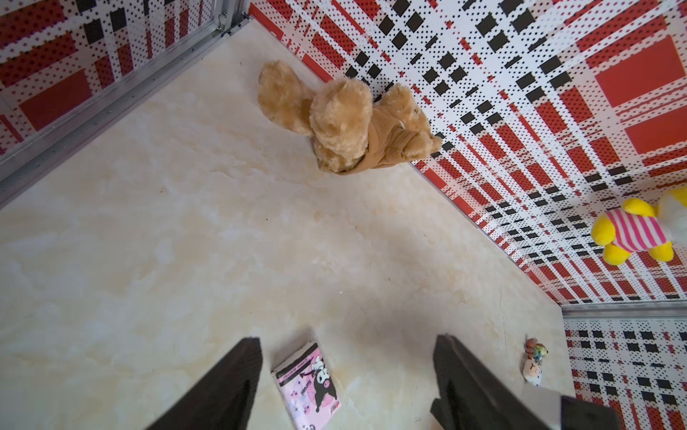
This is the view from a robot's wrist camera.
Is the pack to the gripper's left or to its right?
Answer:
Left.
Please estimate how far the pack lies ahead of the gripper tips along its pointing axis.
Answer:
9.1 cm.
